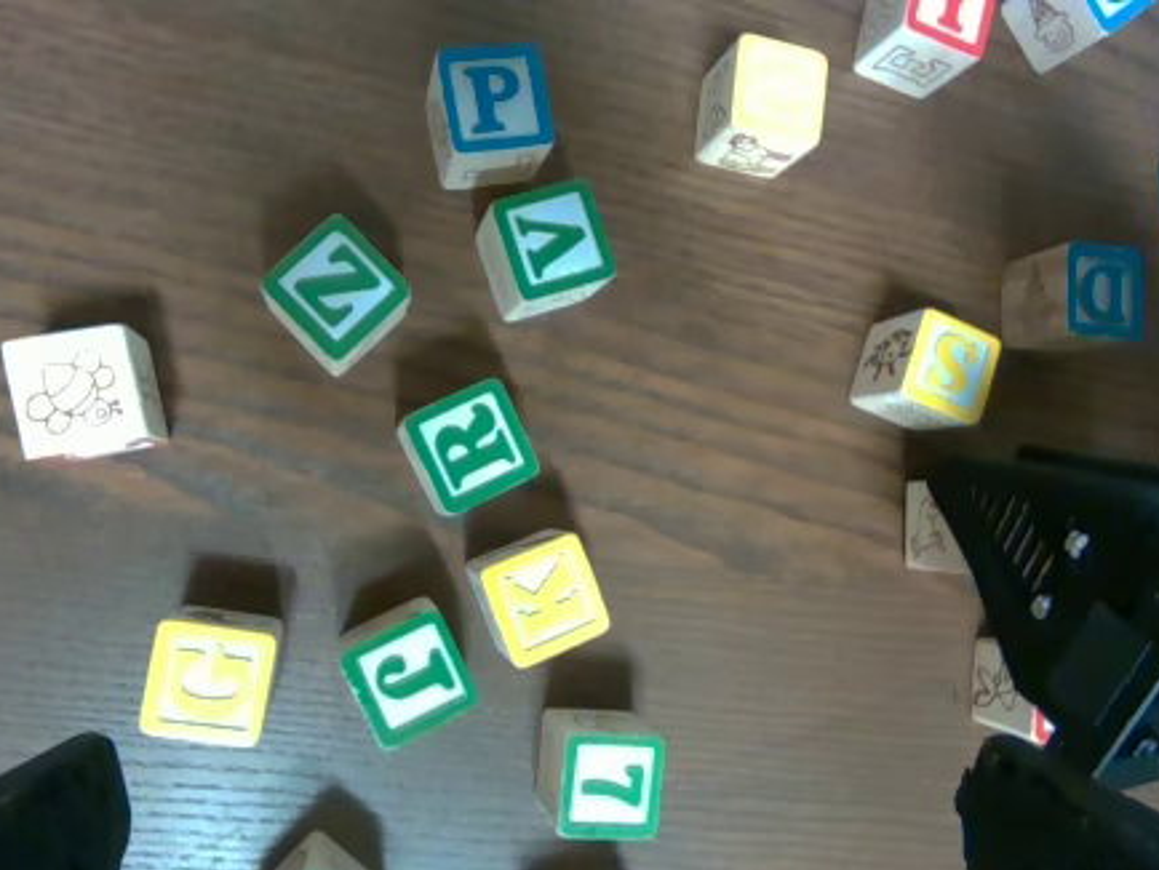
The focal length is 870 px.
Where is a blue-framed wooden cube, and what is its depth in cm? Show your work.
Position in the image: (487, 102)
Edges: (431, 122), (548, 107)
Apparent size = sqrt((548 - 431)^2 + (122 - 107)^2) = 118 px
Real size ≈ 3.3 cm
Depth = focal length * real size / apparent size = 870 * 3.3 / 118 = 24.3 cm
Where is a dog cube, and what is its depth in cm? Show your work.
Position in the image: (599, 748)
Edges: (596, 838), (606, 713)
Apparent size = sqrt((606 - 596)^2 + (838 - 713)^2) = 125 px
Real size ≈ 3.5 cm
Depth = focal length * real size / apparent size = 870 * 3.5 / 125 = 24.4 cm
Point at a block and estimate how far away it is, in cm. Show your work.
Position in the image: (765, 84)
Edges: (700, 99), (824, 114)
Apparent size = sqrt((824 - 700)^2 + (114 - 99)^2) = 125 px
Real size ≈ 3.9 cm
Depth = focal length * real size / apparent size = 870 * 3.9 / 125 = 27.1 cm
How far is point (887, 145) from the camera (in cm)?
30.4
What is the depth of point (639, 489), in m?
0.28
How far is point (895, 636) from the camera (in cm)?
30.2
